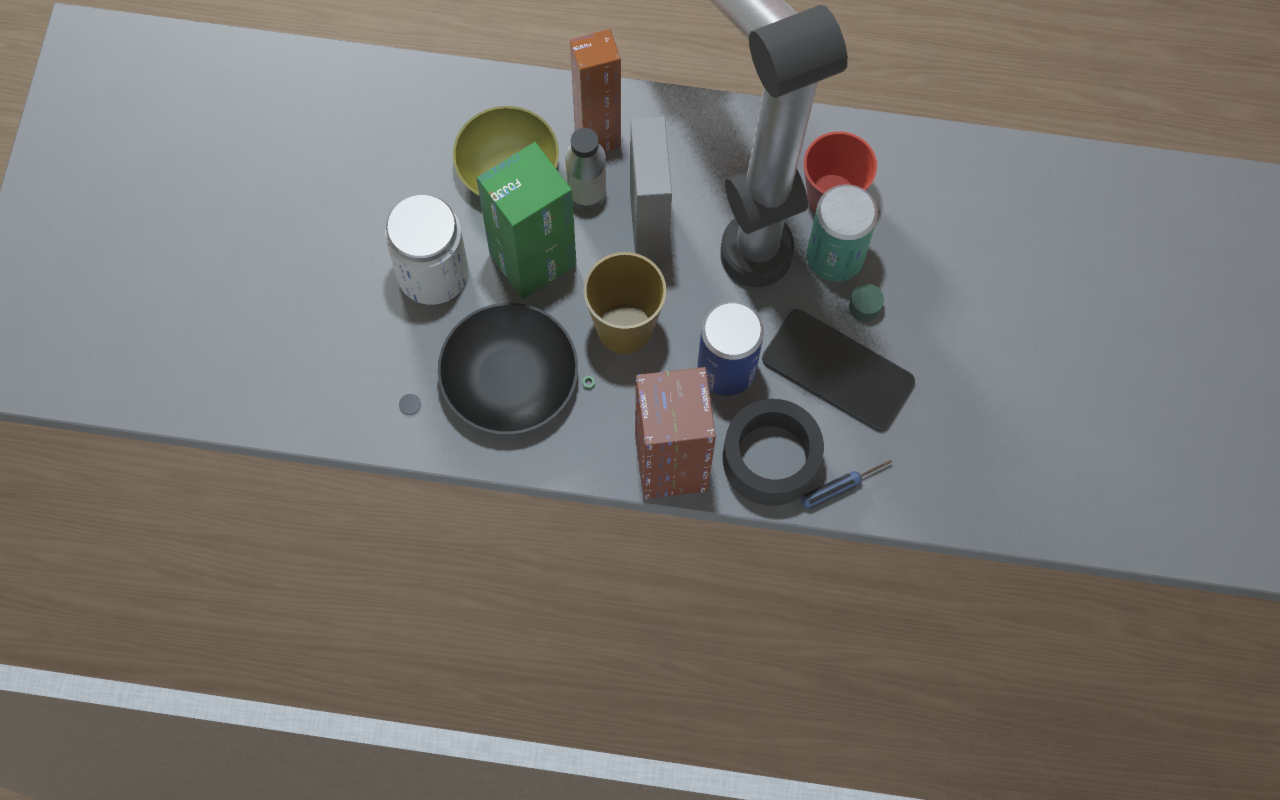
* **camera depth of the box at <674, 432> (m):** 1.78
* **the can at <730, 347> range from camera (m):** 1.89
* **real distance the can at <730, 347> to the jar at <427, 249> (m):** 0.34
* **nearest pick (the spot at <402, 609>, the spot at <389, 232>):** spot at <389, 232>
* **the box at <674, 432> to the cap at <866, 302> dist (m):** 0.34
